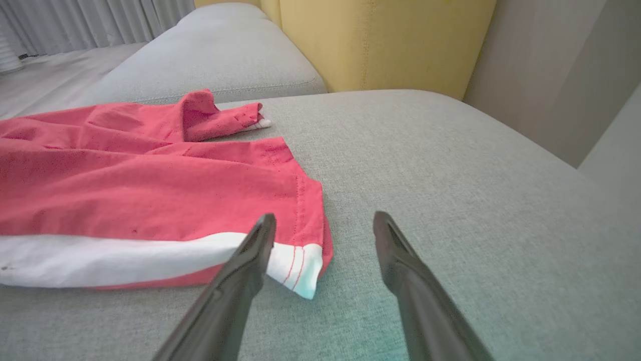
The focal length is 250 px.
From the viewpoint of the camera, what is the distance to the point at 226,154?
0.199 meters

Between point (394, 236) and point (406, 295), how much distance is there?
24 mm

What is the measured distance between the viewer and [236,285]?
2.90 inches

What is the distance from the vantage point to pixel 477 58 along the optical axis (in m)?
0.548

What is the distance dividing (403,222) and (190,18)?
1.810 metres

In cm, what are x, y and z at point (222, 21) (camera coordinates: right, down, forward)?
(-44.3, -80.2, 108.3)

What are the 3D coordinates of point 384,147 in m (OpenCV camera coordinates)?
(0.065, -0.054, 0.249)

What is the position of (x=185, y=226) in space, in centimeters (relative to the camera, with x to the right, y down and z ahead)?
(-8.0, 1.5, 14.5)

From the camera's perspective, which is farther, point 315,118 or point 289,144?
point 315,118

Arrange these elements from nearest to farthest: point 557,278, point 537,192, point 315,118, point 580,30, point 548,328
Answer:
1. point 548,328
2. point 557,278
3. point 537,192
4. point 315,118
5. point 580,30

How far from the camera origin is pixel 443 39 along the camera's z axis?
1.607 ft

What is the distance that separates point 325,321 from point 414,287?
0.244 ft

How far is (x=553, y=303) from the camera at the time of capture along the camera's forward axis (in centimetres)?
13.8

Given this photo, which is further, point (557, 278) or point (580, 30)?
point (580, 30)

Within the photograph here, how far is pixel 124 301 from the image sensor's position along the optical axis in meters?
0.133

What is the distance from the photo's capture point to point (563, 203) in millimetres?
201

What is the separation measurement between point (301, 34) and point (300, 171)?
2.974 feet

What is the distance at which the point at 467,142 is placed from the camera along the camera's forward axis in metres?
0.266

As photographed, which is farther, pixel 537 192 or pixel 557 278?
pixel 537 192

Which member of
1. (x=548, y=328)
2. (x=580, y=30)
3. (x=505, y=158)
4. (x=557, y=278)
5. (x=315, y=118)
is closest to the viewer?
(x=548, y=328)

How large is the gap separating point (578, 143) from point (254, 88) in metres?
0.754

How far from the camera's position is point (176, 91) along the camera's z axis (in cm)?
50.4

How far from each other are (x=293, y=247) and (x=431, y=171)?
0.153m
